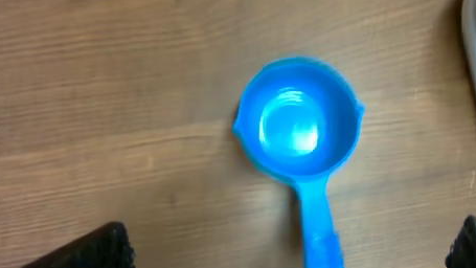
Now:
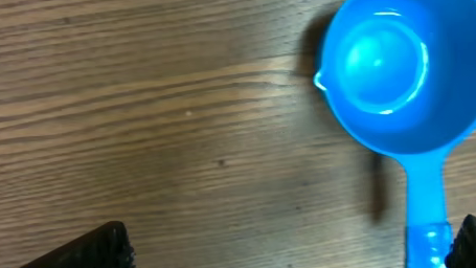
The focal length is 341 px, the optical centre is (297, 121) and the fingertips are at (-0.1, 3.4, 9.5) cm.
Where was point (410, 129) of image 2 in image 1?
[307, 162]
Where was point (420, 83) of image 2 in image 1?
[317, 135]
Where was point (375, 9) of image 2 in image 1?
[280, 87]
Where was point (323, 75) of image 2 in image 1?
[239, 122]
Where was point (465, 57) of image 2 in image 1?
[342, 113]
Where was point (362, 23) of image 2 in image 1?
[272, 96]
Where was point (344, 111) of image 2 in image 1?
[256, 148]
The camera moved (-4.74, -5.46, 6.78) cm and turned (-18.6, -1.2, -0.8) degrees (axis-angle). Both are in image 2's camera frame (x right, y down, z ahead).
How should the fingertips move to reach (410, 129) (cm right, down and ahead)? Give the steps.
Same point in image 1: (307, 162)
Lens distortion: small
Without the rotation = (307, 162) rotated by (18.6, 1.2, 0.8) degrees = (315, 50)
Disparity in x = 315 - 410 = -95 px
Pixels from centre = 315 - 297 = 18 px
Depth = (focal length * move right - pixels from centre * move ahead) / disparity = (341 * (-4.74) - 18 * 6.78) / (-95) = (-1616.34 - 122.04) / (-95) = -1738.38 / (-95) = 18.3 cm
Right of the camera = (x - centre x) * depth / focal length = (410 - 297) * 18.3 / 341 = 6.1 cm
Down from the camera = (y - centre y) * depth / focal length = (129 - 121) * 18.3 / 341 = 0.4 cm
Offset = (right, down, depth) - fingertips = (6.1, 0.4, 18.3) - (-0.1, 3.4, 9.5) = (6.2, -3.0, 8.8) cm
Is that point where the fingertips would close? no
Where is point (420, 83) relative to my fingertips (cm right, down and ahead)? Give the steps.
Same point in image 1: (317, 135)
Lens distortion: small
Without the rotation = (317, 135) rotated by (18.6, 1.2, 0.8) degrees = (326, 22)
Disparity in x = 326 - 420 = -94 px
Pixels from centre = 326 - 297 = 29 px
Depth = (focal length * move right - pixels from centre * move ahead) / disparity = (341 * (-4.74) - 29 * 6.78) / (-94) = (-1616.34 - 196.62) / (-94) = -1812.96 / (-94) = 19.3 cm
Right of the camera = (x - centre x) * depth / focal length = (420 - 297) * 19.3 / 341 = 7.0 cm
Down from the camera = (y - centre y) * depth / focal length = (83 - 121) * 19.3 / 341 = -2.2 cm
Offset = (right, down, depth) - fingertips = (7.0, -2.2, 19.3) - (-0.1, 3.4, 9.5) = (7.1, -5.6, 9.8) cm
Is that point where the fingertips would close? no
